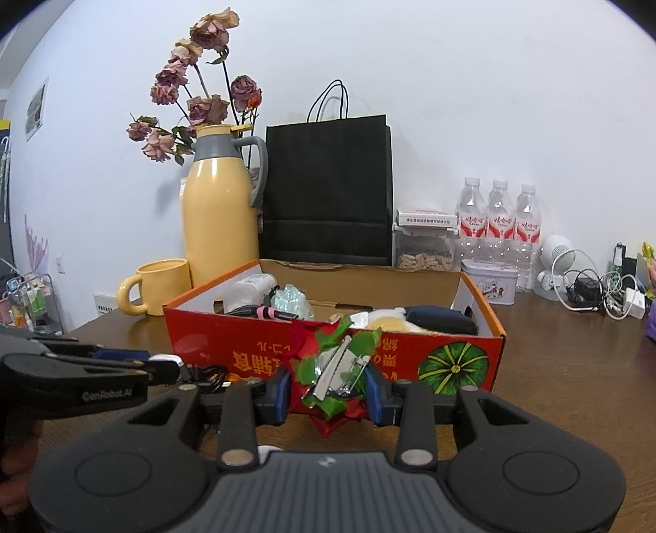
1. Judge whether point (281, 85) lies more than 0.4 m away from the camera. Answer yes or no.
Yes.
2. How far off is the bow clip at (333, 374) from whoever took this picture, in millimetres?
123 mm.
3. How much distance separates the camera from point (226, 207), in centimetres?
47.0 cm or so.
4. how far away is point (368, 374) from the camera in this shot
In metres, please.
Somewhere near 0.117 m.
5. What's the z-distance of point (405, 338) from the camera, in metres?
Close to 0.226 m.
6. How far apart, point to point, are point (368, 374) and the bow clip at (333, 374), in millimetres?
Roughly 15 mm in a straight line.
